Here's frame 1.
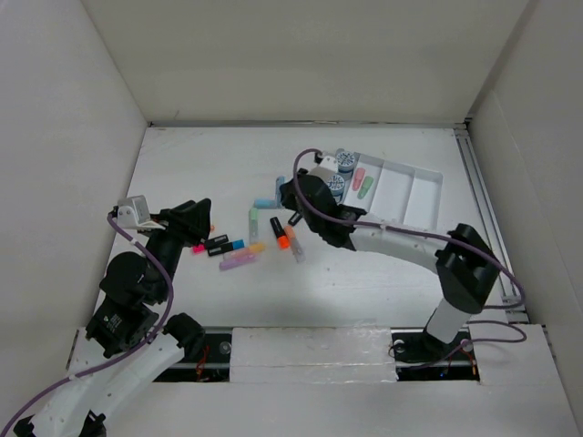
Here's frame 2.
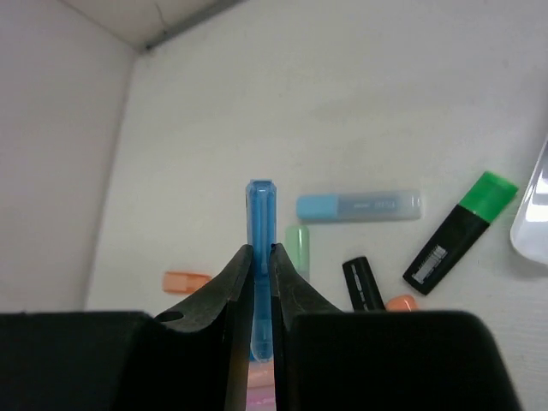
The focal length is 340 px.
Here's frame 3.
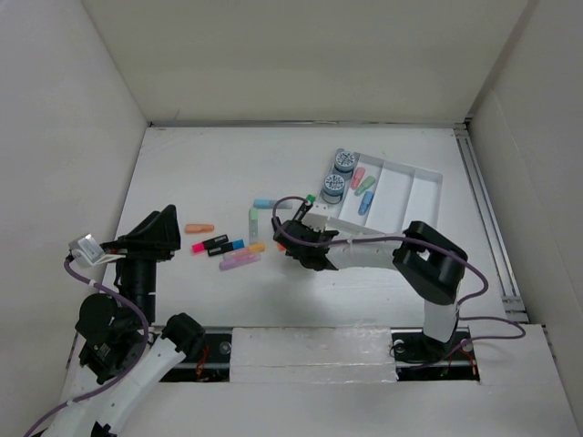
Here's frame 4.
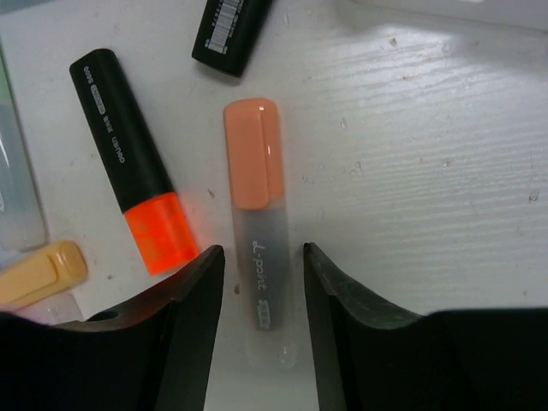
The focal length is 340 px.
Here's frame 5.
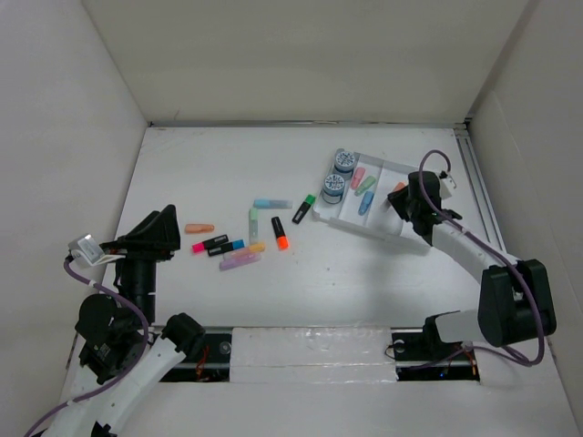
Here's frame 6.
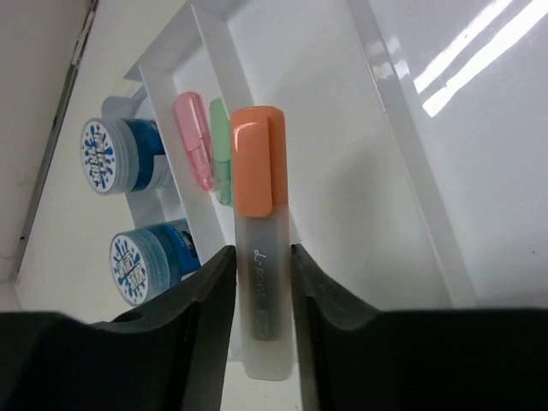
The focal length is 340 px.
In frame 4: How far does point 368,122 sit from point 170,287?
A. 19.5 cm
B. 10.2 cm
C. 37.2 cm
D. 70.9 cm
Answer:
B.
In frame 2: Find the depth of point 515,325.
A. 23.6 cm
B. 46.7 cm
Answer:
A.
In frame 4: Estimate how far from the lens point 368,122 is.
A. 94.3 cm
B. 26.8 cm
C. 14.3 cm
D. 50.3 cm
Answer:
C.
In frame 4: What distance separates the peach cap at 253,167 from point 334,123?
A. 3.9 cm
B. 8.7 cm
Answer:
A.
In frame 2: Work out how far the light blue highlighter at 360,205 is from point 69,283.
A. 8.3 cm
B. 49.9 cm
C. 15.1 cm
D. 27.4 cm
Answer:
B.
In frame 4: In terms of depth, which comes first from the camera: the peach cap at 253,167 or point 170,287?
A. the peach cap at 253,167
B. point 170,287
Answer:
B.
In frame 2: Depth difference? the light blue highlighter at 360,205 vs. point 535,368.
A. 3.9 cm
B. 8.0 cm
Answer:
B.
